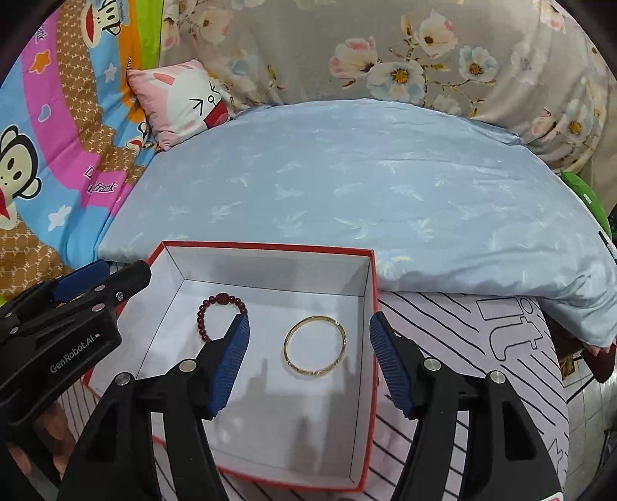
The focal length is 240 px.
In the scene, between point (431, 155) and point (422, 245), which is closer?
point (422, 245)

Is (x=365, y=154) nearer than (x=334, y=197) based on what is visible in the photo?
No

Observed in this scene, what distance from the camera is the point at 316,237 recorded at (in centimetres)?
26.5

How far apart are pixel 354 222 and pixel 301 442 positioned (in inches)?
9.25

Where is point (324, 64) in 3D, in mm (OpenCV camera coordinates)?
(51, -706, 655)

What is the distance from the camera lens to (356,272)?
21.8 cm

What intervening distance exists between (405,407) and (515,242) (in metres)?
0.320

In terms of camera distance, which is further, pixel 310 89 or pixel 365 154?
pixel 310 89

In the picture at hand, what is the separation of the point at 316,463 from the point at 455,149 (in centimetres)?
68.0

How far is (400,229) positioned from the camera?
0.263 meters

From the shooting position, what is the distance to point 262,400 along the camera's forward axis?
0.172 m

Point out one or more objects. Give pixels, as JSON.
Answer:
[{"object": "gold bangle", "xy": [314, 345]}, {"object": "bead bracelet", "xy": [220, 312]}]

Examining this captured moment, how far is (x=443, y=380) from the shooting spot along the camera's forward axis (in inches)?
2.51

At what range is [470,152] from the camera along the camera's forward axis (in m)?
0.482

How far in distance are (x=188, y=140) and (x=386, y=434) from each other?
0.856m

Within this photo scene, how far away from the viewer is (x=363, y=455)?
0.097m

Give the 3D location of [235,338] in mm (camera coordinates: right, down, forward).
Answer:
(-32, 33, 94)

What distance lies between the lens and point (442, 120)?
0.633 metres
